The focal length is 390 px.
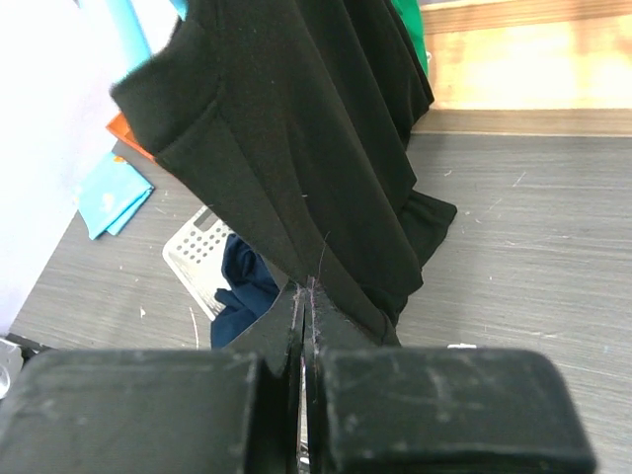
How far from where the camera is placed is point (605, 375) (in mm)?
388

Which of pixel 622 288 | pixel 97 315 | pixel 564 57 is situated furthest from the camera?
pixel 97 315

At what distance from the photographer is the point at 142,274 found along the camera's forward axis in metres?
0.689

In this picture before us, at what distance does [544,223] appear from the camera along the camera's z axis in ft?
1.565

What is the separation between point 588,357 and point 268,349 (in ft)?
1.466

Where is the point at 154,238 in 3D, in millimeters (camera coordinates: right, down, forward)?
(-291, -5, 720)

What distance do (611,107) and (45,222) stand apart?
1038 millimetres

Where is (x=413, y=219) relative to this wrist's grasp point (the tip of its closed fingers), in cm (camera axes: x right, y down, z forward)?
(14.4, -4.8, 38.6)

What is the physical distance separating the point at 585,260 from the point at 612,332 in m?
0.084

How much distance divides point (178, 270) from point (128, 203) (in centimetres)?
30.5

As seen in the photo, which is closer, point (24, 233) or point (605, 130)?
point (605, 130)

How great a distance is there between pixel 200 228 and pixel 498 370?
59.4 cm

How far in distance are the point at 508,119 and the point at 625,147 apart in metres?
0.142

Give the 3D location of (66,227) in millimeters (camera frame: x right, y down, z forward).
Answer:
(-534, -30, 840)

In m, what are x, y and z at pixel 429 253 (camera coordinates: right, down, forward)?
(0.156, 0.016, 0.510)

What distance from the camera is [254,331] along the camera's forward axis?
0.093 m

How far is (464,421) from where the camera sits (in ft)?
0.099

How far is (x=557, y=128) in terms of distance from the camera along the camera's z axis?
51.2 cm

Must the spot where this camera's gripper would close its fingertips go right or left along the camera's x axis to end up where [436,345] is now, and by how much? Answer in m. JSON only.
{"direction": "right", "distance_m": 0.152}

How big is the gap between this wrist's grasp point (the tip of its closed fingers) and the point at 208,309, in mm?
382

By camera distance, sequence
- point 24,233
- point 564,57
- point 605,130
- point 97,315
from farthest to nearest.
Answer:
point 24,233 → point 97,315 → point 564,57 → point 605,130

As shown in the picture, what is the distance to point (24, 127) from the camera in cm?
79.9

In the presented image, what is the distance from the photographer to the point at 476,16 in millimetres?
638

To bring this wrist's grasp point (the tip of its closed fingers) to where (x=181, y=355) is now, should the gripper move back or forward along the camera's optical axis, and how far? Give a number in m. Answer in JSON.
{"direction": "back", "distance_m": 0.115}

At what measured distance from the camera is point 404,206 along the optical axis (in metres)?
0.537

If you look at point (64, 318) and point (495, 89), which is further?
point (64, 318)

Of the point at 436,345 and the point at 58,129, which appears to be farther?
the point at 58,129
